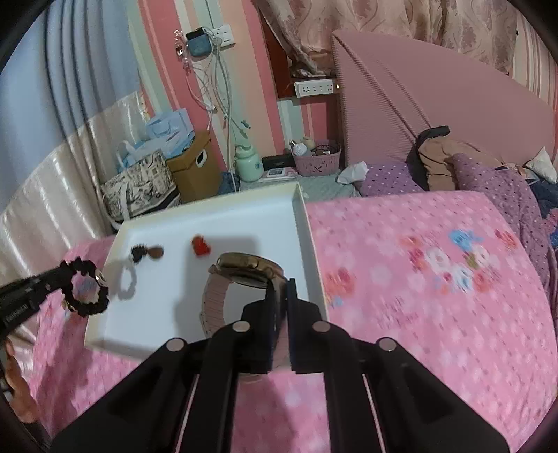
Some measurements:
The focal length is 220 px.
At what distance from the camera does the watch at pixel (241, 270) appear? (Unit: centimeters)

The camera's distance to the watch at pixel (241, 270) comes out to 13 centimetres.

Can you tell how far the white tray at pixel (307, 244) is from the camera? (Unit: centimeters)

The camera's distance to the white tray at pixel (307, 244) comes out to 25 centimetres.

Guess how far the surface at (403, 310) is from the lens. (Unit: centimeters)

The range from the camera to the surface at (403, 310) is 18 centimetres.

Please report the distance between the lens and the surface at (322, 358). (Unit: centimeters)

The surface at (322, 358) appears at a camera distance of 6 centimetres.

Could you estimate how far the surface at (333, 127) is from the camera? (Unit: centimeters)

The camera's distance to the surface at (333, 127) comes out to 83 centimetres.

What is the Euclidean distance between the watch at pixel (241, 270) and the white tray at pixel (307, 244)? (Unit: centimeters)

A straight line from the watch at pixel (241, 270) to the white tray at pixel (307, 244) would be 14 centimetres long.

